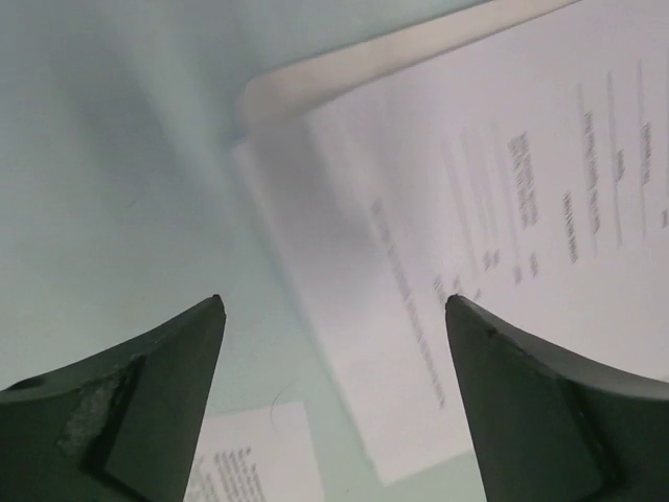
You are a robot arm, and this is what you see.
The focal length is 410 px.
What's the camera depth reading for the surface at (147, 484), in m? Reply in plain English.
Answer: The camera's distance to the surface at (147, 484) comes out to 0.089 m.
How far is the surface at (77, 341) from me, looking through this camera, in m? Reply in plain English.
Answer: The distance from the camera to the surface at (77, 341) is 0.176 m.
The surface at (86, 318) farther than the surface at (188, 418) by, in m? Reply in plain English.
Answer: The difference in camera distance, the surface at (86, 318) minus the surface at (188, 418), is 0.061 m.
The surface at (417, 269) is how far from the camera, in m? Reply in plain English.
Answer: The camera depth at the surface at (417, 269) is 0.181 m.
Estimate depth: the surface at (652, 65). [m] Reply in plain English.
Answer: Along the camera's viewing axis, the surface at (652, 65) is 0.165 m out.
Range to the surface at (441, 276), in m? Reply in plain English.
Answer: From where the picture was taken, the surface at (441, 276) is about 0.183 m away.
